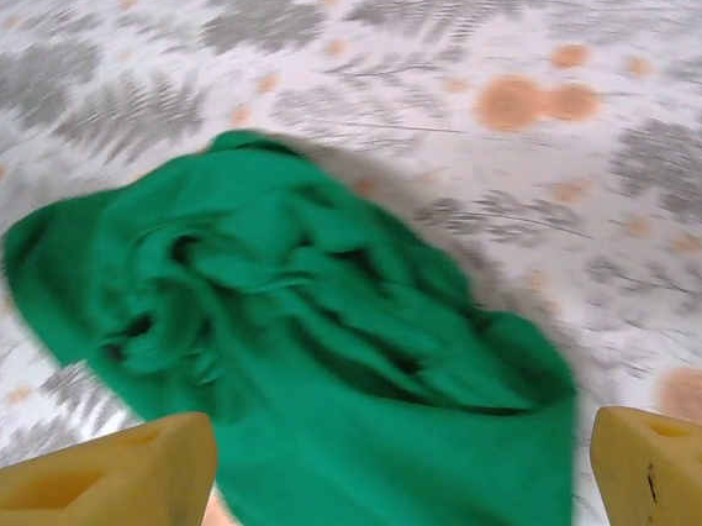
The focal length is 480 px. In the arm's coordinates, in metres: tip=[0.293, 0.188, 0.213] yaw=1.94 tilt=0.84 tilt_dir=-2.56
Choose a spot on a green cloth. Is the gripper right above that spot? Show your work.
Green cloth: pixel (386, 413)
Going straight down, the gripper lands at: (470, 435)
Gap right in the image ≈ -0.035 m
Gap up in the image ≈ 0.010 m
Image right, in the arm's axes = (cos(yaw), sin(yaw)) = (cos(1.94), sin(1.94)) = (-0.361, 0.933)
Image up, in the arm's axes = (-sin(yaw), cos(yaw)) = (-0.933, -0.361)
Move = gap right * image right + gap up * image up = -0.035 * (-0.361, 0.933) + 0.010 * (-0.933, -0.361) = (0.003, -0.036) m
New position = tip + move = (0.293, 0.188) + (0.003, -0.036) = (0.296, 0.152) m
Distance to move = sqrt(0.003^2 + (-0.036)^2) = 0.036 m
Lined up (within 0.02 m)? 0.036 >= 0.02, so no
